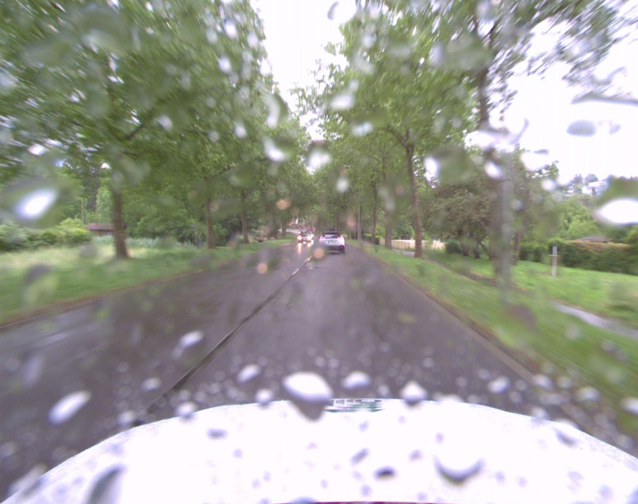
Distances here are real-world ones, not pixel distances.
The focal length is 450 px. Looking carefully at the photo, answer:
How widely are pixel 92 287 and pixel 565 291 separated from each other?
1984 centimetres

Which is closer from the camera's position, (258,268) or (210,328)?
(210,328)

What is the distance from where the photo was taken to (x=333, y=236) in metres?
29.3

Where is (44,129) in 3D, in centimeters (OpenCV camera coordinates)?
(-927, -411, 1551)

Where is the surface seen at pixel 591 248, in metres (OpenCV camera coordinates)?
(21.57, -0.25, 34.53)

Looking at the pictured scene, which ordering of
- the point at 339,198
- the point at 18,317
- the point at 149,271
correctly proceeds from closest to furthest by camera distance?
the point at 18,317 < the point at 149,271 < the point at 339,198

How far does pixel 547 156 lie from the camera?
205 ft

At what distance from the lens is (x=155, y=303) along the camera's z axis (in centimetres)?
1008

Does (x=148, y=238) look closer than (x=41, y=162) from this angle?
No

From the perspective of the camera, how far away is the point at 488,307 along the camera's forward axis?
312 inches

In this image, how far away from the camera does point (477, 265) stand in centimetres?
3662

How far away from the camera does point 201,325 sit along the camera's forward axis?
24.5ft

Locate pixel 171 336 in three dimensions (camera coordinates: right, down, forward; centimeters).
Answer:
(-213, 121, 675)

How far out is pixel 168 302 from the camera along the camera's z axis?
33.2ft

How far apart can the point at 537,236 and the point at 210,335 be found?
39430mm

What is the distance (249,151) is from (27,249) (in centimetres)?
2299

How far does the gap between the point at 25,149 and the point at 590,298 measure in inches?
893

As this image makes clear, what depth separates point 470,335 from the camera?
669 cm

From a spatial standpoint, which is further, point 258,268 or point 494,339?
point 258,268

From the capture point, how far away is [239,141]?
2045 centimetres

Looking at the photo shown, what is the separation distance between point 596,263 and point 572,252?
3214 mm

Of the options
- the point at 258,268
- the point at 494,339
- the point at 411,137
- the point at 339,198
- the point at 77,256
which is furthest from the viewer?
the point at 339,198

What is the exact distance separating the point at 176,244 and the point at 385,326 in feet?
159
